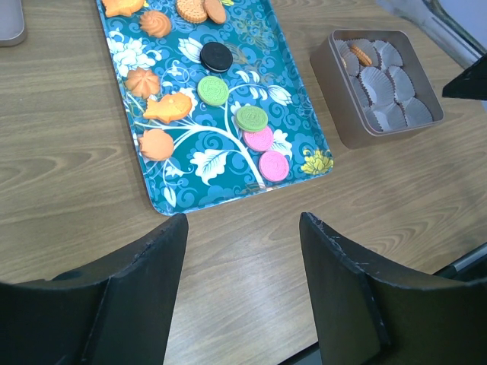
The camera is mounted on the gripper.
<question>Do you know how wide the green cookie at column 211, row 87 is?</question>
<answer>Around 1.7 inches</answer>
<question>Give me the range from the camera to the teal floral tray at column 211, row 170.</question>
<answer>Around 14.9 inches</answer>
